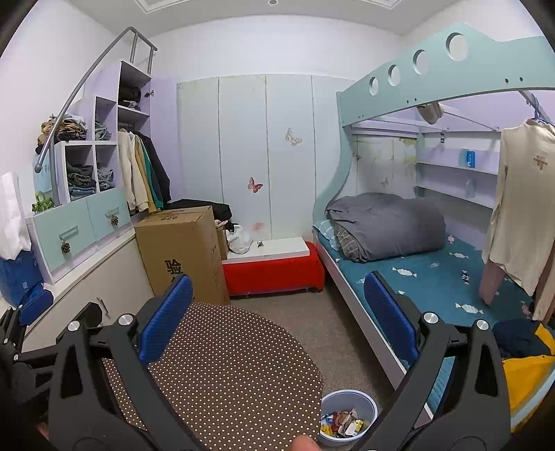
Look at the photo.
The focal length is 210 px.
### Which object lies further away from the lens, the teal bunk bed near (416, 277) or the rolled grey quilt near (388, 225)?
rolled grey quilt

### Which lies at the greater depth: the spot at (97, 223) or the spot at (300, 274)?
spot at (300, 274)

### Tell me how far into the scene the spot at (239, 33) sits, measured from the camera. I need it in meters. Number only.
1.40

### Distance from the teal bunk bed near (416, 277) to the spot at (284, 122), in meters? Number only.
1.51

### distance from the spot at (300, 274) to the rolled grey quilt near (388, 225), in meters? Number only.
0.76

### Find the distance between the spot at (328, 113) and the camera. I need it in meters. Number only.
1.66

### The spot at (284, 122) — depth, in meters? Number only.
1.66

